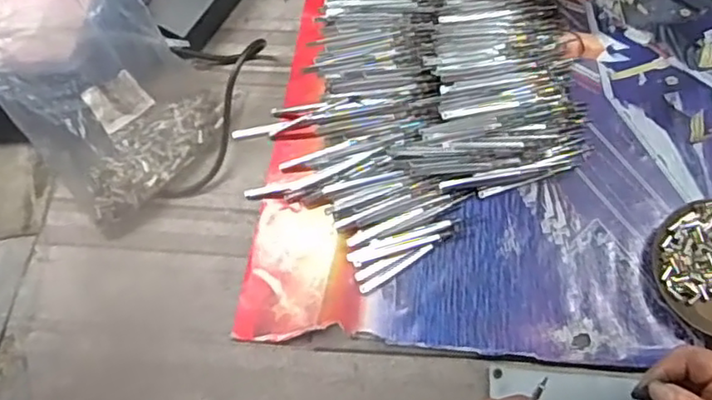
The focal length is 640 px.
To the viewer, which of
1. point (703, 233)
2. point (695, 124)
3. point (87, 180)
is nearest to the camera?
point (703, 233)

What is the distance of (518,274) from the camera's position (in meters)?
0.514

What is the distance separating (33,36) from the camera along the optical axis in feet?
1.801

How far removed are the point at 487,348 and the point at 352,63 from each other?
0.270 m

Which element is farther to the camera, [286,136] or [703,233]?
[286,136]

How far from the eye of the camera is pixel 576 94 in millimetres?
566

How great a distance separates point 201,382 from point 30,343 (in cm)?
14.4

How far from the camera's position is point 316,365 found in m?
0.511

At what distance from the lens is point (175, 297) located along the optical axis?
1.802 ft

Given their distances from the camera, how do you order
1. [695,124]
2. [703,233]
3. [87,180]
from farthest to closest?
[87,180], [695,124], [703,233]

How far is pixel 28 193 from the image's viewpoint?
0.614m

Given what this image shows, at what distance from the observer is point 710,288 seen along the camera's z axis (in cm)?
47.5

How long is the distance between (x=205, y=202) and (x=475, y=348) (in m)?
0.265

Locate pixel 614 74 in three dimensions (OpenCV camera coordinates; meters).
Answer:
(0.245, -0.119, 0.573)

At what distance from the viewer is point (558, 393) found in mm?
463

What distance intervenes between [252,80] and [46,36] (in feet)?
0.545

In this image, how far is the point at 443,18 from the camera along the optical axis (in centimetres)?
59.1

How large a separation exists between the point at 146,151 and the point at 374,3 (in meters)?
0.240

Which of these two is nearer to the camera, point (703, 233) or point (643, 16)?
point (703, 233)

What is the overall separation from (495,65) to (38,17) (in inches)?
14.81

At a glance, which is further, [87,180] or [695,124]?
[87,180]

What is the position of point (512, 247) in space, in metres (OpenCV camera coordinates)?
(0.132, 0.040, 0.524)

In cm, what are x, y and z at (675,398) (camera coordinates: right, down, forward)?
(20.7, 12.9, 39.4)
